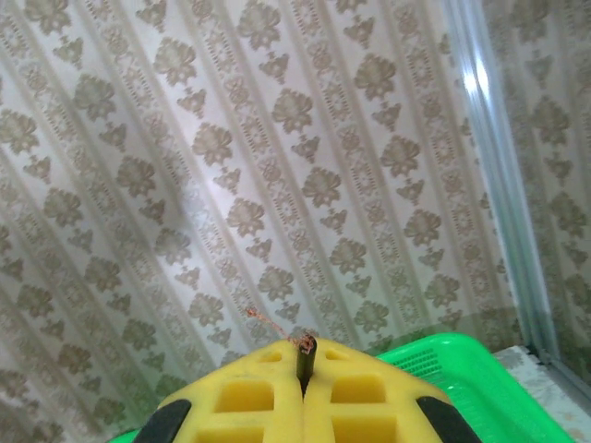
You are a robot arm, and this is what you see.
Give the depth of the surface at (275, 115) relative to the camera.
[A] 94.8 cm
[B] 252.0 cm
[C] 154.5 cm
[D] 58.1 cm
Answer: D
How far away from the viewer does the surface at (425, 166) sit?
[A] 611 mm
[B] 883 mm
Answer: A
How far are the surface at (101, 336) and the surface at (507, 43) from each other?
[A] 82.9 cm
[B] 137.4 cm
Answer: A
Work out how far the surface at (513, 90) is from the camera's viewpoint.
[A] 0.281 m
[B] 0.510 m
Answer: B
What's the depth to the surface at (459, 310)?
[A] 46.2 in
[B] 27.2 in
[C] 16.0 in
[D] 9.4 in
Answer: B
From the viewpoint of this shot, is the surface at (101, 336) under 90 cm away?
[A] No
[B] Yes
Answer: B
